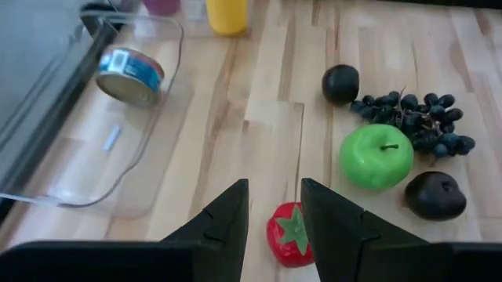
The along-axis distance from the fingertips to the yellow bottle works out to 377 mm.
The forward distance from the fingertips along the tool axis to the can is 239 mm.
You point straight at the yellow bottle after moving 54 mm to the left and 117 mm up.
When the green apple and the red tomato are compared by distance to the fingertips, the closer is the red tomato.
Pointing the fingers straight at the can calls for a shift of 171 mm to the left and 23 mm up.
